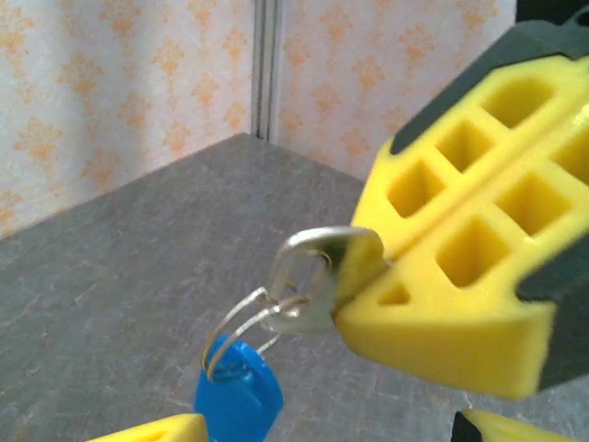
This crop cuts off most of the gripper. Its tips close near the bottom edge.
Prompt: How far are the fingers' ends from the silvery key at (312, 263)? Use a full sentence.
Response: The Euclidean distance from the gripper fingertips to the silvery key at (312, 263) is 4.1 cm.

